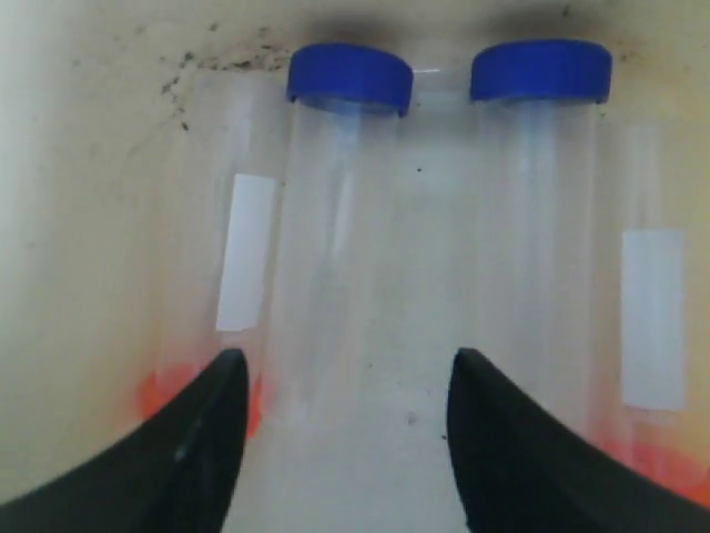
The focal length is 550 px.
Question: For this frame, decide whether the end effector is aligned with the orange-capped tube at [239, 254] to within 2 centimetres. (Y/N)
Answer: N

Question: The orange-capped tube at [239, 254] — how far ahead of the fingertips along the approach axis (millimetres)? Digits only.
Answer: 46

